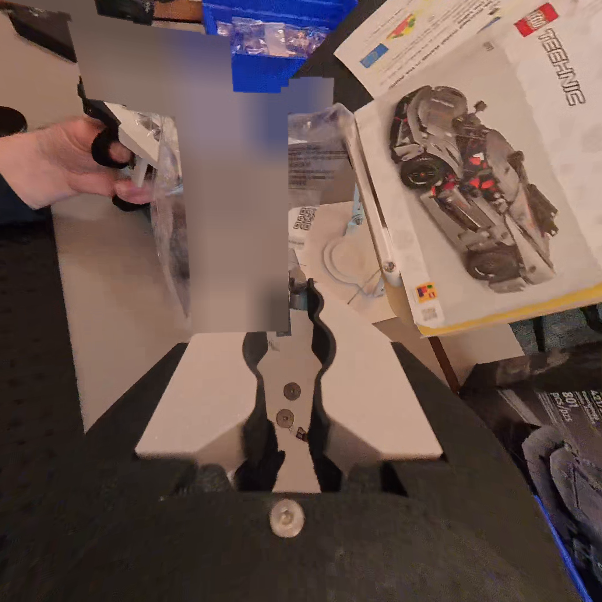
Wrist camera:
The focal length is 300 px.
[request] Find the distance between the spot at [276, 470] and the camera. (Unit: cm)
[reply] 36.5 cm.
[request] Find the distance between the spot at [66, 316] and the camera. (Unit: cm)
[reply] 36.0 cm.
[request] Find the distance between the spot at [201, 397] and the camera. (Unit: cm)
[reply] 7.3 cm.
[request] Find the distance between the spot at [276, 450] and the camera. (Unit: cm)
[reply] 37.4 cm.
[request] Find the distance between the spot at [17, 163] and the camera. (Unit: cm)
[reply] 31.7 cm.
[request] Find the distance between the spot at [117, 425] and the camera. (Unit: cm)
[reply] 6.5 cm.
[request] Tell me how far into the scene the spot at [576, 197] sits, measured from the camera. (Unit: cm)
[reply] 24.8 cm.
